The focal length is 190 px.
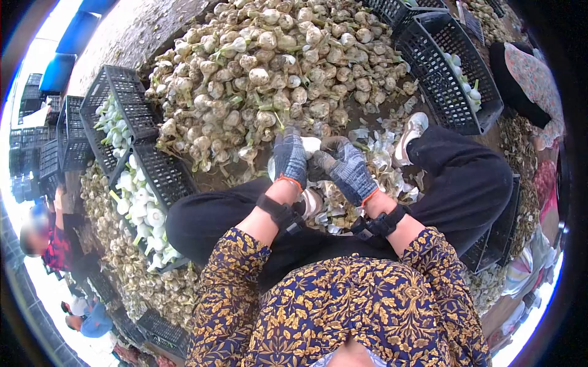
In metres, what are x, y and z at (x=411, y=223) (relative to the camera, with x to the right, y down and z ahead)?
(0.203, 0.064, 0.244)

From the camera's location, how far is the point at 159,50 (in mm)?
575

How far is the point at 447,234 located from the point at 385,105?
49.9cm

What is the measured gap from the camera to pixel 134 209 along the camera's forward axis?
514 mm

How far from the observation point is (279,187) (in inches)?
11.67

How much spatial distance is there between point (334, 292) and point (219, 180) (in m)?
0.605

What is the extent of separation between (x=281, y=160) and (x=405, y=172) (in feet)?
1.865

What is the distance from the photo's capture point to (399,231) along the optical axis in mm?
249

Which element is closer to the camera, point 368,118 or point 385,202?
point 385,202

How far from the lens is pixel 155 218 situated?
0.508 m

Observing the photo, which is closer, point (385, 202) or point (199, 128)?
point (385, 202)

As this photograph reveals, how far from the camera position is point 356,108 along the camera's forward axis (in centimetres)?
58.2

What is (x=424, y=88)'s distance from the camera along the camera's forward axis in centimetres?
50.5

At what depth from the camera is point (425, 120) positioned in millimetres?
521

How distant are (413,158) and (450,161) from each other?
18.3 centimetres

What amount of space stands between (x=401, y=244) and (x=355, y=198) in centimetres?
11.2

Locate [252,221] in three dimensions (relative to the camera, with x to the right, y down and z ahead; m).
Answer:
(-0.050, 0.061, 0.290)

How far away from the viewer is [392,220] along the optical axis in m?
0.253

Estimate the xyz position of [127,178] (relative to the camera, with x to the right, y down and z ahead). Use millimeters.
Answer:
(-570, -15, 511)

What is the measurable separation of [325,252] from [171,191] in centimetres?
53.3
